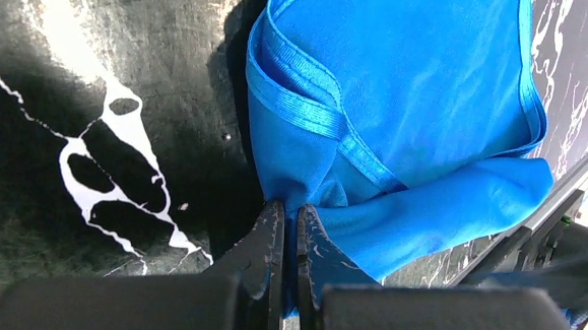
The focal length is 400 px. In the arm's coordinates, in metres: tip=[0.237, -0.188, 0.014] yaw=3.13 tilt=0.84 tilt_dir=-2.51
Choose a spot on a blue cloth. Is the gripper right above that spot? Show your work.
Blue cloth: at (397, 117)
Where the gripper would land: (293, 212)
Offset right in the image: about 0.067 m
Offset up in the image: about 0.024 m
Image right, in the arm's axes = (cos(yaw), sin(yaw)) = (cos(3.13), sin(3.13)) = (-1.000, 0.012)
Image up, in the arm's axes = (-sin(yaw), cos(yaw)) = (-0.012, -1.000)
Move = offset right * image right + offset up * image up = 0.067 * (-1.000, 0.012) + 0.024 * (-0.012, -1.000) = (-0.067, -0.023) m
New position = tip + move = (0.237, -0.188) + (-0.067, -0.023) = (0.170, -0.211) m
Length of the move = sqrt((-0.067)^2 + (-0.023)^2) = 0.071 m
Lined up (within 0.02 m)? 0.071 >= 0.02, so no
